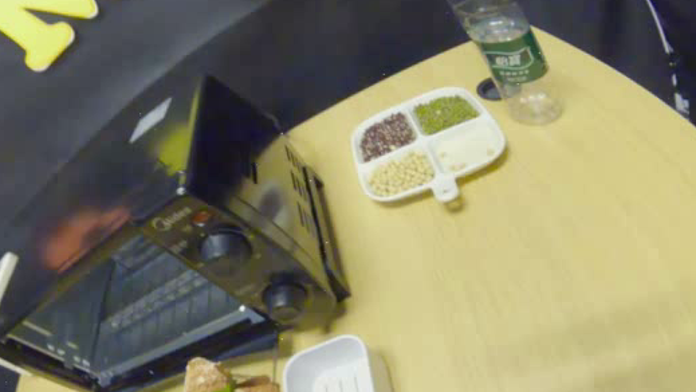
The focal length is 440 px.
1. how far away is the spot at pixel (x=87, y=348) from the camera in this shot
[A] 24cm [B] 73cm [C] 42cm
[C] 42cm
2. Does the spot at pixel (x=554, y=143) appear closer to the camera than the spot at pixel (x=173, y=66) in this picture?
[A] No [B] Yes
[B] Yes
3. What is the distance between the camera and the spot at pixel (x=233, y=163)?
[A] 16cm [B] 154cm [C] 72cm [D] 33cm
[D] 33cm
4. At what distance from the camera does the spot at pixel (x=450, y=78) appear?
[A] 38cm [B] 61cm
[B] 61cm
